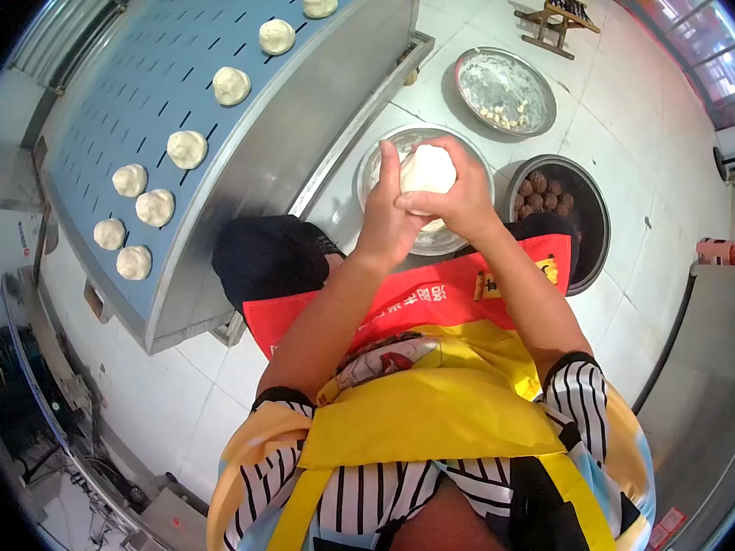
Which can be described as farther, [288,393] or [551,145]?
[551,145]

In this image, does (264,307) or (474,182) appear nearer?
(474,182)

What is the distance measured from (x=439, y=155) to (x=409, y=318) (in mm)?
306

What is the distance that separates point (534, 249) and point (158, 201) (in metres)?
0.64

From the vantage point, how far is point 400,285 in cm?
52.3

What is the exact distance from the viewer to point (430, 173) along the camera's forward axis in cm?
25.1

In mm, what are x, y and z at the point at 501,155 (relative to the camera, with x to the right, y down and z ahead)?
(454, -411, 820)

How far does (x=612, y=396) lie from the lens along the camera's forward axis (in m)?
0.19

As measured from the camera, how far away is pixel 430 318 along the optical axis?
1.633 ft

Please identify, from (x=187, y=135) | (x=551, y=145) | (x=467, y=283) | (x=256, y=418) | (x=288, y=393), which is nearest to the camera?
(x=256, y=418)

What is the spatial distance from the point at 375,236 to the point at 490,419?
20.7 cm

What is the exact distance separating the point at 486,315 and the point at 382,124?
0.68m

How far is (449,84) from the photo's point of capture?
30.93 inches

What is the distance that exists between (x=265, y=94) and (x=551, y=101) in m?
0.94

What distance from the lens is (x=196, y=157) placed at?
378 mm

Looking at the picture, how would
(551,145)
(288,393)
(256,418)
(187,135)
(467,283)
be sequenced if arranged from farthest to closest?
(551,145), (467,283), (187,135), (288,393), (256,418)

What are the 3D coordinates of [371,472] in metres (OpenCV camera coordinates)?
(0.001, 0.155, 0.182)

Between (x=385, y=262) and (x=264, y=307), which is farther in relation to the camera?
(x=264, y=307)

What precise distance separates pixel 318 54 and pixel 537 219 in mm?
513

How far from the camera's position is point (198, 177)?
41.1 centimetres

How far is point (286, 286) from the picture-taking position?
428mm

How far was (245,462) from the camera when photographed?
19.6 cm

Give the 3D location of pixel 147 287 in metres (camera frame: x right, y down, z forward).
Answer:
(-0.430, 0.025, 0.422)
